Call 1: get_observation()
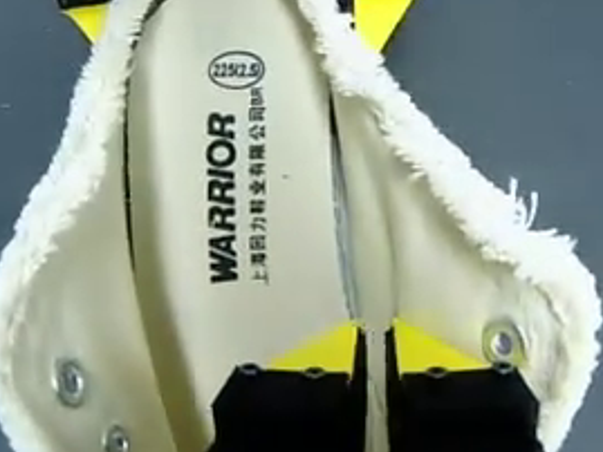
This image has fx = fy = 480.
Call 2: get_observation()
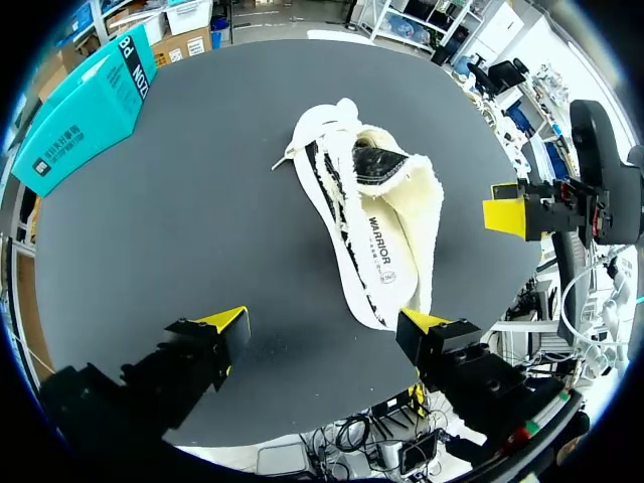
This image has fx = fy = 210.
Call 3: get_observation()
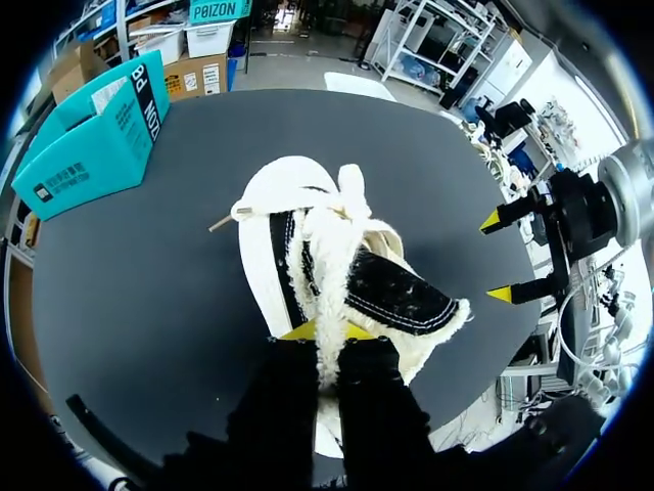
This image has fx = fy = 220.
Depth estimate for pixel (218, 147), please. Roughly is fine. Estimated at 29 cm.
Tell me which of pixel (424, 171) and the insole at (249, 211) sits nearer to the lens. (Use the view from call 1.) Pixel (424, 171) is in front.
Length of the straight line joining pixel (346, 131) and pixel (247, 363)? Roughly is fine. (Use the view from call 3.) About 40 cm apart.
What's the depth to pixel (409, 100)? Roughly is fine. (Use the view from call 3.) It's roughly 222 cm from the lens.
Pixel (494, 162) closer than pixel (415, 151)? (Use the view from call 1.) no
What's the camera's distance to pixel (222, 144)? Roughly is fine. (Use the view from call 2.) The depth is 23 cm.
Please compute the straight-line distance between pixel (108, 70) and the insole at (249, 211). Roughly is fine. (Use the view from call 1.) 5 cm or so.
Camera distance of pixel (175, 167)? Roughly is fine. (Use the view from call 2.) Close to 21 cm.
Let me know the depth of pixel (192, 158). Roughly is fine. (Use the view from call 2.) The depth is 22 cm.
